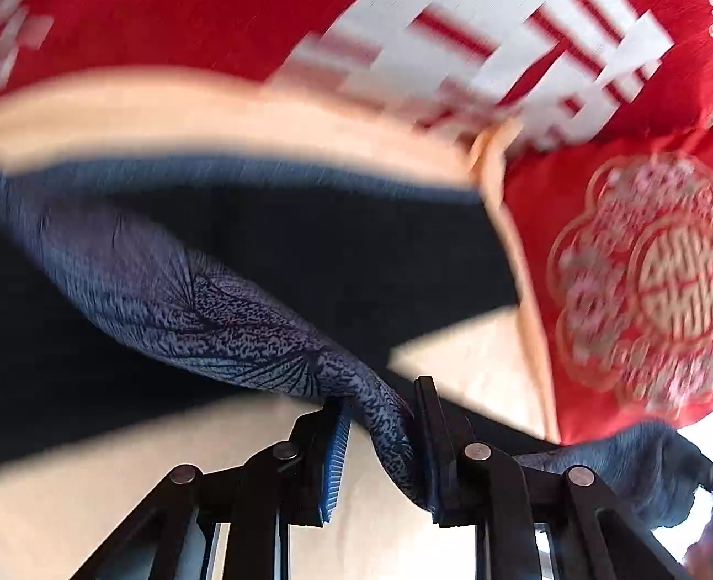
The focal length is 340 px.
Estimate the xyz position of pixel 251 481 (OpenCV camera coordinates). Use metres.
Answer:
(-0.025, 0.044, 0.066)

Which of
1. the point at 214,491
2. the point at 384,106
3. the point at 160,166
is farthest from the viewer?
the point at 384,106

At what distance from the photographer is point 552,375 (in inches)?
13.36

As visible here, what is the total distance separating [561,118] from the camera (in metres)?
0.295

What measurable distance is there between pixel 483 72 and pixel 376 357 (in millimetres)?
271

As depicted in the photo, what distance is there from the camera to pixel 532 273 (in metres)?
0.358

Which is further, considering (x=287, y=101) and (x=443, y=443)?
(x=287, y=101)

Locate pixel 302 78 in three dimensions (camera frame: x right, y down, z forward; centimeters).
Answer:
(-5.1, -18.6, 25.3)

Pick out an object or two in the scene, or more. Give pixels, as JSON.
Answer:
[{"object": "peach bed sheet", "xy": [102, 501]}]

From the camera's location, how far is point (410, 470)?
0.282ft

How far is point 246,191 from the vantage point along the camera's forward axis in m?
0.236

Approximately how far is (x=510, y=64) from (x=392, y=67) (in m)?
0.110

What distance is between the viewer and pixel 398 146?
1.074 ft

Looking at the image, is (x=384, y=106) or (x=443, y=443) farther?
(x=384, y=106)

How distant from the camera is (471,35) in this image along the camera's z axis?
207mm

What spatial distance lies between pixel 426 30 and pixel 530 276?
11.36 inches

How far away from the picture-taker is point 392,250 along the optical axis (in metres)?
0.285

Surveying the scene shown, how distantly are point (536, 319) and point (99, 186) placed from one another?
1.446ft
